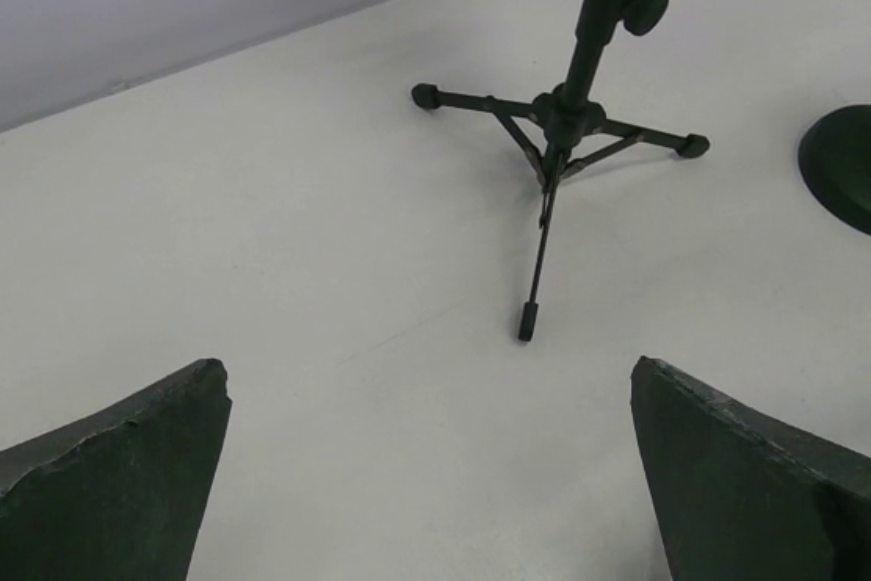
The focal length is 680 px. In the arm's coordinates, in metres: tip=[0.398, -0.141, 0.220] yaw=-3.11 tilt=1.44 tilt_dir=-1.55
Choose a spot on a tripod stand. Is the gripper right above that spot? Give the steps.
Tripod stand: at (561, 111)
Where the gripper would land: (414, 559)
Offset right in the picture ≈ 0.073 m
Offset up in the picture ≈ 0.215 m
Picture right, in the arm's axes = (cos(yaw), sin(yaw)) = (cos(-3.11), sin(-3.11)) = (-1.000, -0.032)
Picture up, in the arm's axes = (-sin(yaw), cos(yaw)) = (0.032, -1.000)
Move = offset right × picture right + offset up × picture up = 0.073 × (-1.000, -0.032) + 0.215 × (0.032, -1.000) = (-0.066, -0.217) m
Target = tip + move = (0.398, -0.141) + (-0.066, -0.217) = (0.332, -0.358) m
Length of the move = √((-0.066)² + (-0.217)²) = 0.227 m
Lined up (within 0.02 m)? 0.227 ≥ 0.02, so no
